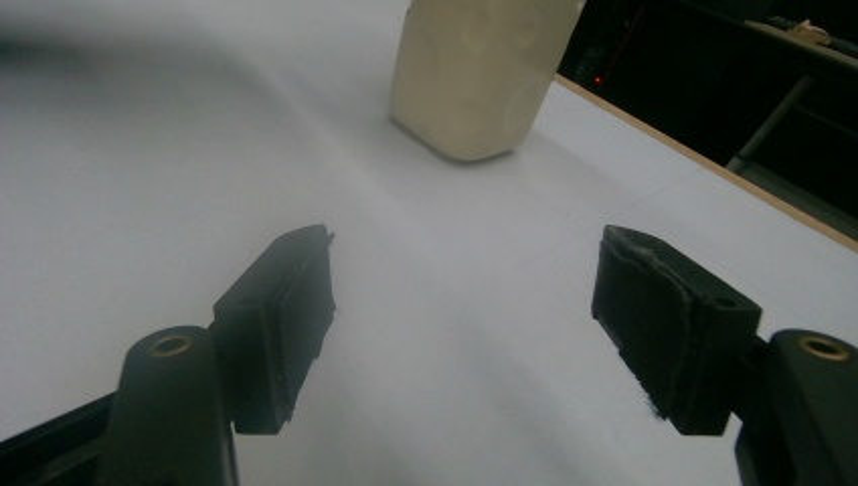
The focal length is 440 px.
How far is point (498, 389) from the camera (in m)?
0.160
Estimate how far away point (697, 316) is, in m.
0.071
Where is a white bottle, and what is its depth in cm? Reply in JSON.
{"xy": [480, 45], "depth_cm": 22.8}
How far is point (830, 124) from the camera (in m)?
1.247
